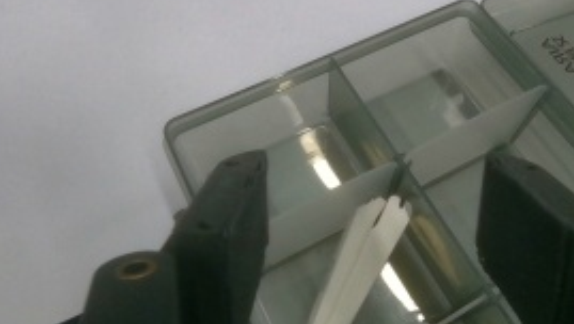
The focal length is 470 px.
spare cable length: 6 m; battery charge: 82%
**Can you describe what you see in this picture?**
Two black gripper fingers are above a clear grey plastic box divided into compartments, with thin white strips in one of them, on a pale surface.

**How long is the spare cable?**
The spare cable is 6 m long.

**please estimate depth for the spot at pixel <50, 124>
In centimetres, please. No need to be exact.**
About 21 centimetres from the camera.

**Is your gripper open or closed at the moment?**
My gripper is open, with its fingers spread apart.

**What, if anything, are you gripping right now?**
Nothing, as far as I can see.

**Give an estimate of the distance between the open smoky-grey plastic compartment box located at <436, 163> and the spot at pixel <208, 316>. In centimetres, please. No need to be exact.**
The distance is about 12 centimetres.

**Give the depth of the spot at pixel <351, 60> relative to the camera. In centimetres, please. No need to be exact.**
I'd say 17 centimetres.

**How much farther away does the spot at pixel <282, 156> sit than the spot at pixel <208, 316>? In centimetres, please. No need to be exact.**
13 centimetres farther.

